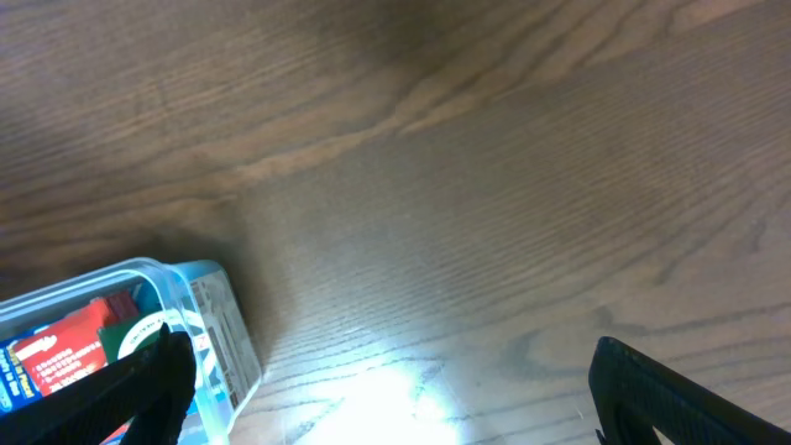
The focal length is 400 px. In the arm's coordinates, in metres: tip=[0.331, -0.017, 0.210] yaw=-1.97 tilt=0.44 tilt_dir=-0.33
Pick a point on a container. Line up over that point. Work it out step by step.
Container: at (182, 289)
Where the gripper would land: (402, 269)
Offset right in the picture ~ -0.137 m
Offset up in the picture ~ -0.008 m
Picture right, in the arm's axes = (cos(yaw), sin(yaw)) = (cos(-1.97), sin(-1.97)) = (-0.389, -0.921)
Picture up, in the arm's axes = (-sin(yaw), cos(yaw)) = (0.921, -0.389)
Move = offset right * picture right + offset up * picture up = -0.137 * (-0.389, -0.921) + (-0.008) * (0.921, -0.389) = (0.046, 0.129) m
Target = tip + move = (0.331, -0.017) + (0.046, 0.129) = (0.377, 0.112) m
Length of the move = sqrt(0.046**2 + 0.129**2) = 0.137 m
Lined up before the move (within 0.02 m)? 0.137 >= 0.02, so no
